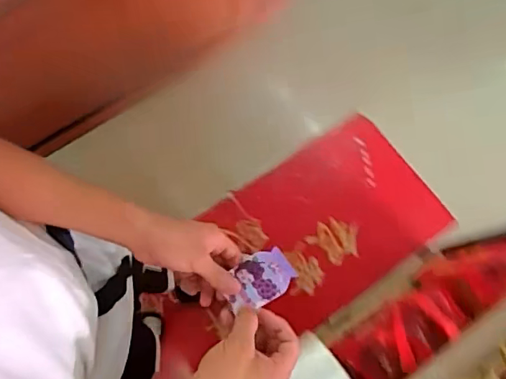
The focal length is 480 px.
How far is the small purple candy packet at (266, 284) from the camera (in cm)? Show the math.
Endpoints: (229, 300), (296, 276)
Physical span ≈ 7.8 cm
Span in the image = √((296 - 229)² + (300 - 276)²) = 71 px
Depth = focal length × physical span / span in the image = 480 × 7.8 / 71 = 52.7 cm
